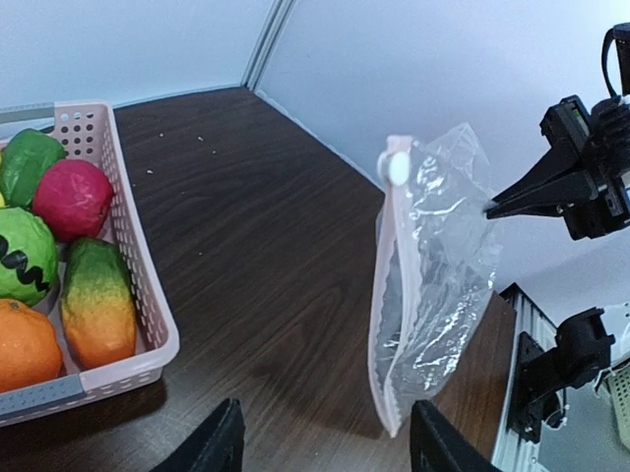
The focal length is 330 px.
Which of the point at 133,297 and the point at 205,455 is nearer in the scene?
the point at 205,455

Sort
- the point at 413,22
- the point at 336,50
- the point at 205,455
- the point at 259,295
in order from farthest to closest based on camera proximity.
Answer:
the point at 336,50, the point at 413,22, the point at 259,295, the point at 205,455

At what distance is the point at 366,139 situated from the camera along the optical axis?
2.006 feet

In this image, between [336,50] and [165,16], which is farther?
[336,50]

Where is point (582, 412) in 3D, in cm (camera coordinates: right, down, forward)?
(47.2, 30.4, 42.3)

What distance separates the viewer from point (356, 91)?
0.579 m

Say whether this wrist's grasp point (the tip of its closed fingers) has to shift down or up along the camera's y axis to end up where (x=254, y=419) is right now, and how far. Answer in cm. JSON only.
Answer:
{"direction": "down", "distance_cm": 8.8}

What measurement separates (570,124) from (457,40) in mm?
382

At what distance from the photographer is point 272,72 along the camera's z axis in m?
0.644

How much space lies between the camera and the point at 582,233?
20.7 centimetres

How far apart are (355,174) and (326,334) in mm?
330

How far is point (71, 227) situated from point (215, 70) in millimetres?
479

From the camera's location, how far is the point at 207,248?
0.332 m

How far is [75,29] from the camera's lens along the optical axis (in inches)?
11.11

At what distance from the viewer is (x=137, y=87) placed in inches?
17.60

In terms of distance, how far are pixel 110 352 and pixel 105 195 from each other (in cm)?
13.7

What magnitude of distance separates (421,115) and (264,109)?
0.960ft

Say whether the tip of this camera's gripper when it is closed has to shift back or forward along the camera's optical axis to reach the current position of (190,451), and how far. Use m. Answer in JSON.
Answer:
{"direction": "back", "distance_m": 0.030}

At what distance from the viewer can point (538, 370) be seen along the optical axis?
1.254 feet

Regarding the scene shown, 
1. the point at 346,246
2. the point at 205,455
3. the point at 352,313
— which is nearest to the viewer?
the point at 205,455

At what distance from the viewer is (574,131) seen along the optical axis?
171 millimetres

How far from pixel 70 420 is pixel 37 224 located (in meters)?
0.145

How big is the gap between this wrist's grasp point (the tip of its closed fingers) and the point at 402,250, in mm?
85

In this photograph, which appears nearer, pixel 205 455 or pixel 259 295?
pixel 205 455

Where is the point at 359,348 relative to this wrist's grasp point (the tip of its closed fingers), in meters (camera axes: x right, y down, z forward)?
(0.037, 0.054, 0.241)

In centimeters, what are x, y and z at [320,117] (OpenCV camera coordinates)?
(-0.6, -26.1, 63.9)

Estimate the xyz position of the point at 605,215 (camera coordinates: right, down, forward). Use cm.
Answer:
(20.3, -2.2, 17.8)
